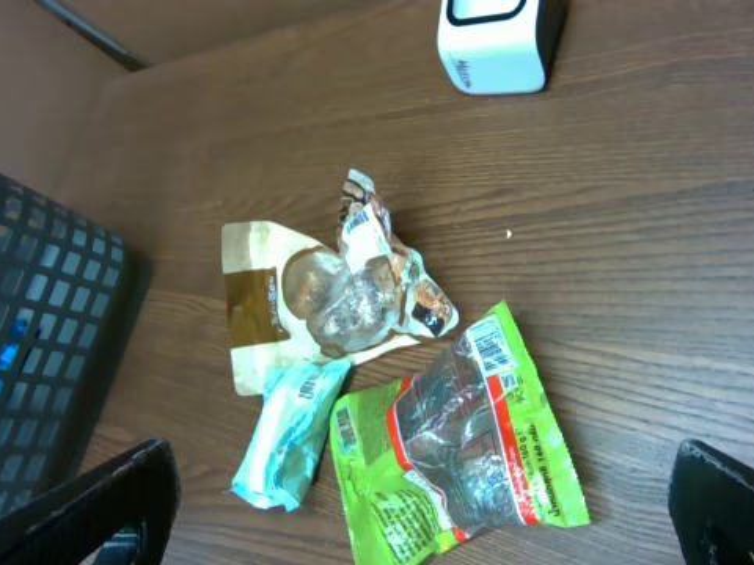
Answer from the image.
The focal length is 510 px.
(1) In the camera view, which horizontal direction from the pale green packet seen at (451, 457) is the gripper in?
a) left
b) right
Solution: a)
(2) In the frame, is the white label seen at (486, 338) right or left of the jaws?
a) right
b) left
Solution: a)
